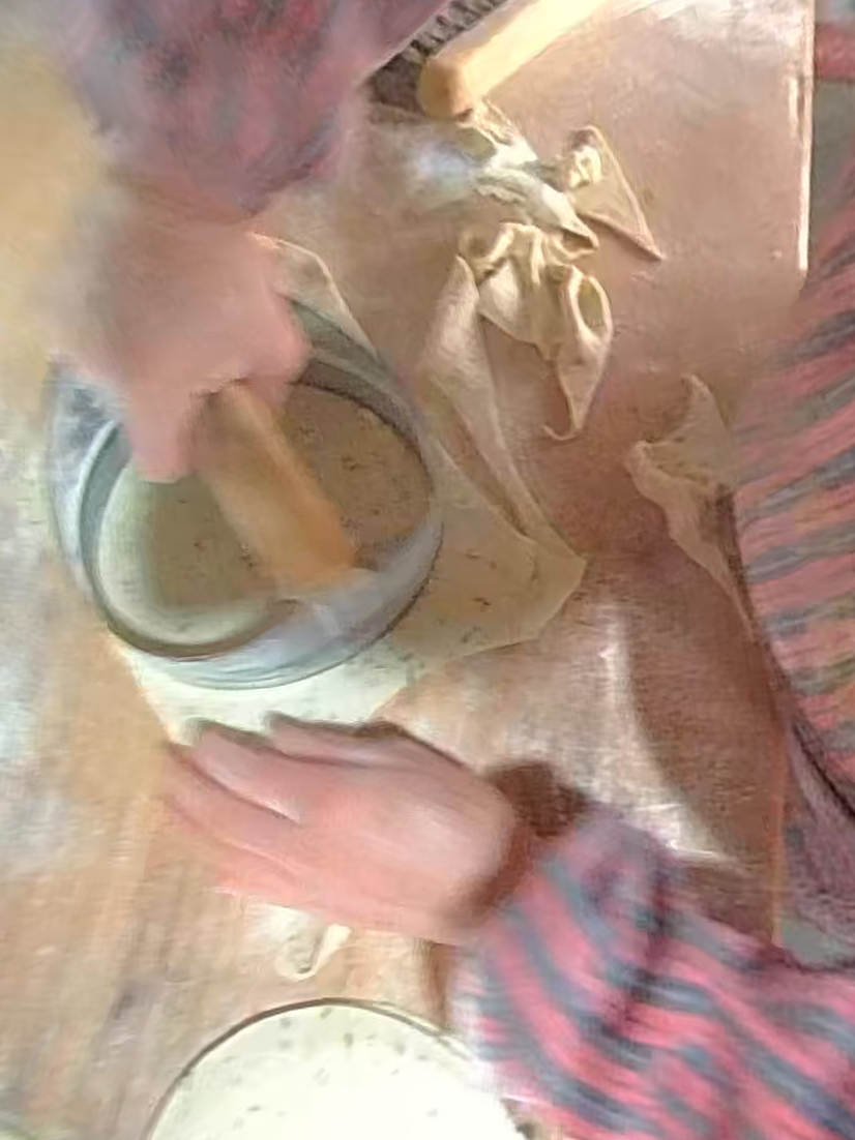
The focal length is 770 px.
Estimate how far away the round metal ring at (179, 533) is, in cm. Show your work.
Opposite edges: (64, 558), (422, 459)
Physical size ~ 17.8 cm
Size in the image = sqrt((422 - 64)**2 + (558 - 459)**2) = 371 px
Depth = focal length * physical size / size in the image = 770 * 17.8 / 371 = 36.9 cm
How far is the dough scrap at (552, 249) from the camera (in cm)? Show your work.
Opposite edges: (464, 120), (598, 390)
Physical size ~ 17.3 cm
Size in the image = sqrt((598 - 464)**2 + (390 - 120)**2) = 301 px
Depth = focal length * physical size / size in the image = 770 * 17.3 / 301 = 44.3 cm
